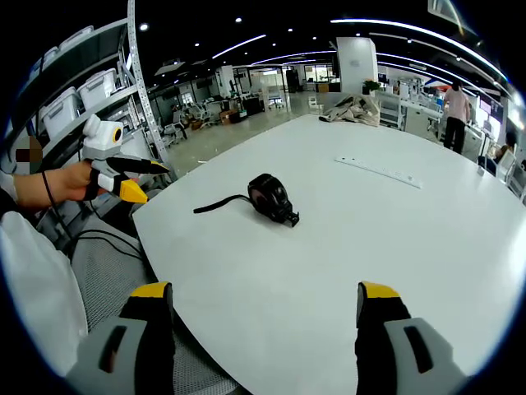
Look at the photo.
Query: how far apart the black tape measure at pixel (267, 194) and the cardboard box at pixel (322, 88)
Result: approximately 628.3 cm
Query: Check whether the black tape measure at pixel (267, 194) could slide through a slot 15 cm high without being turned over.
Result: yes
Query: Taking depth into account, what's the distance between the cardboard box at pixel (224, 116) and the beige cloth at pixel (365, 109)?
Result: approximately 413.2 cm
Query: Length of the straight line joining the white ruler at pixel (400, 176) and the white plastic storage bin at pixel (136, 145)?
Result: approximately 140.0 cm
